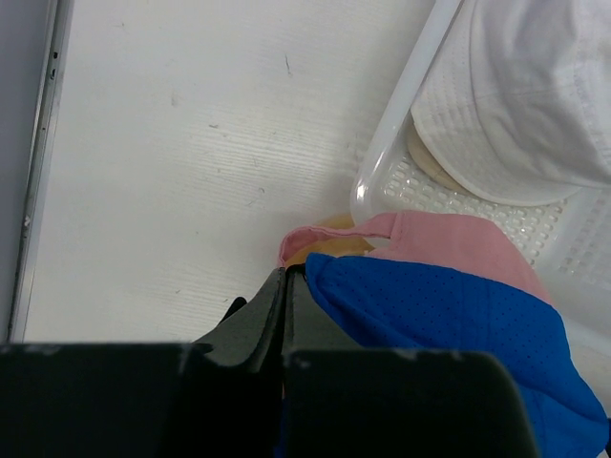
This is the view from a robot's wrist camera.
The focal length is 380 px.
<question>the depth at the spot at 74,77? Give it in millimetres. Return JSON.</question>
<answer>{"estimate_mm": 330}</answer>
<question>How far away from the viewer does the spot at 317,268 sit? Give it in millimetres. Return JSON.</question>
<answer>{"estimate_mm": 142}</answer>
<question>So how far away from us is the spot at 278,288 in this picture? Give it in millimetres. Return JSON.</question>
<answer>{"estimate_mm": 118}</answer>
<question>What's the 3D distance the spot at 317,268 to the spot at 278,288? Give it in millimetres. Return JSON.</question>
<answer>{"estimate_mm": 27}</answer>
